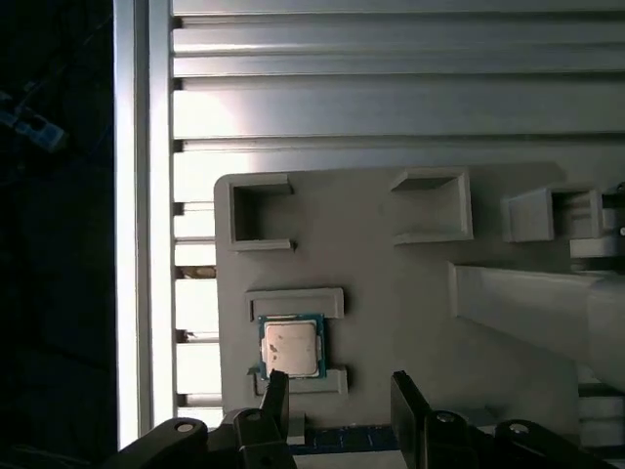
Work out how far the flat grey plastic fixture plate at column 390, row 312 is from the camera's viewpoint. I need it in centimetres. Digits only.
23.4
Check whether the surface at column 544, row 208 lies at a greater depth than the surface at column 496, row 217. (Y/N)
N.
Tell me the distance from the viewpoint to the surface at column 342, row 213. I need it in centimetres. Digits only.
23.5
What's the distance from my viewpoint to the surface at column 513, row 403, in centimetres? Digits only.
23.5
